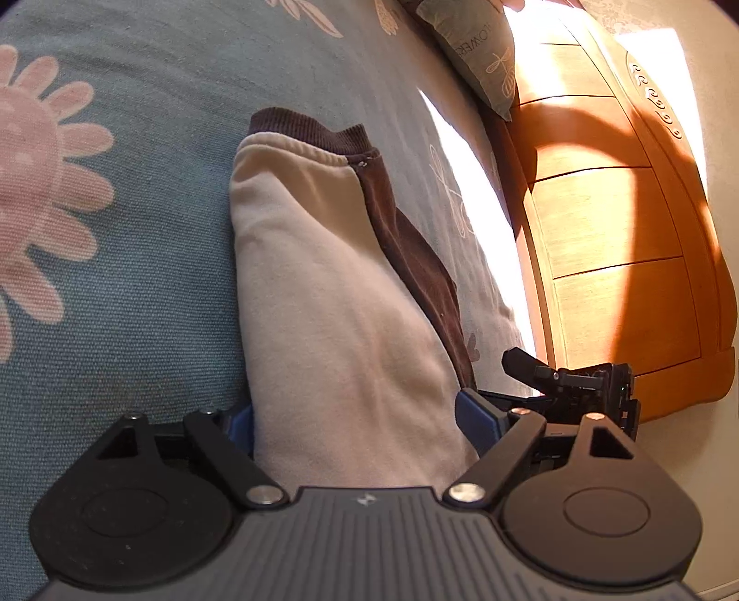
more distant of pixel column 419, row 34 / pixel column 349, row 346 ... pixel column 419, row 34
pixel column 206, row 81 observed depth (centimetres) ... 14.0
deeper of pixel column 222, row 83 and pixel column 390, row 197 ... pixel column 390, row 197
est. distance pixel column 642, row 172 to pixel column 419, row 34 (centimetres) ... 65.8
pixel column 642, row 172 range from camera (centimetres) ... 63.0
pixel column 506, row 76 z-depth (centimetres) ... 68.8
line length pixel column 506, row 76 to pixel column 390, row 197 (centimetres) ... 80.9
